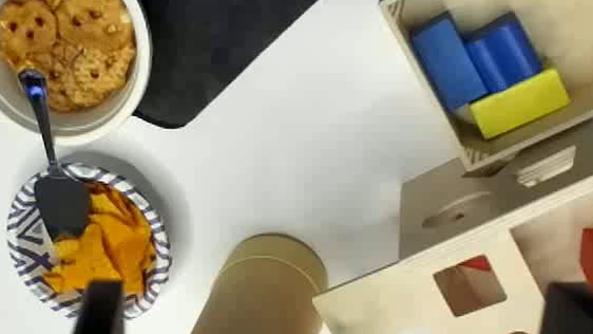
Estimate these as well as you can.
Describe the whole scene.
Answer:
A white surface holds a bowl of cookies and a patterned bowl of orange chips on the left, with a dark utensil lying across them. A tan cylindrical object stands near the bottom, and a black flat item is at the top. On the right are light wooden boxes, one with blue and yellow blocks inside.
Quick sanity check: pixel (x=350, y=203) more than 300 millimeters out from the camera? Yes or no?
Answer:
yes
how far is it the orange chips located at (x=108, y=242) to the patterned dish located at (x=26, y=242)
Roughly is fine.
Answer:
76 millimeters
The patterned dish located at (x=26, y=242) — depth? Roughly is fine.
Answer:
658 millimeters
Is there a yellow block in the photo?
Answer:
Yes, there is.
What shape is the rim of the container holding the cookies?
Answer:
Round
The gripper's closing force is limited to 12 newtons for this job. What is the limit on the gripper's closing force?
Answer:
12 newtons
